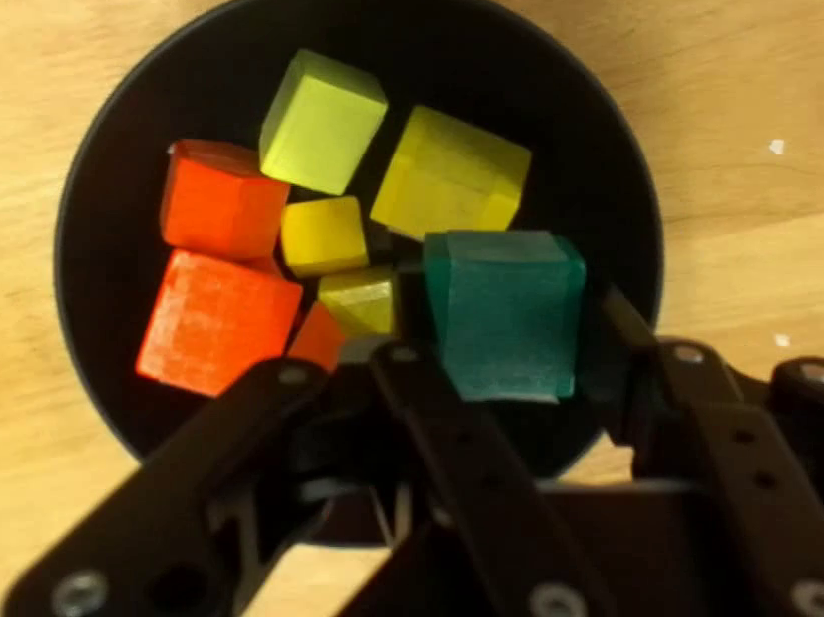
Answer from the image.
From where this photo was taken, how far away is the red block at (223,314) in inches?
8.4

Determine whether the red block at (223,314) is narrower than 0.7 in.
No

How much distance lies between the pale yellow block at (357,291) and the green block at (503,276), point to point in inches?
3.6

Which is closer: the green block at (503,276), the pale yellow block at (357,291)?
green block

